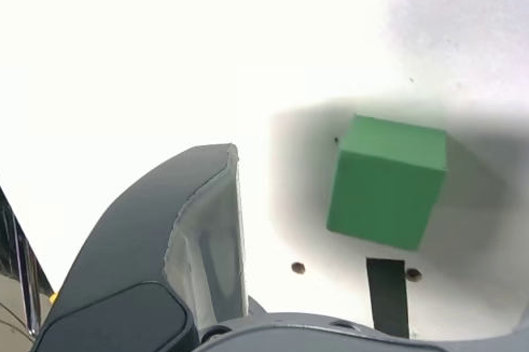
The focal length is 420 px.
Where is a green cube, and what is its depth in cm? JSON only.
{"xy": [390, 174], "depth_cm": 16.1}
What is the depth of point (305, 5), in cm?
18.0
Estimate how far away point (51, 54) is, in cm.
24.6
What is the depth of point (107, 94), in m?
0.245
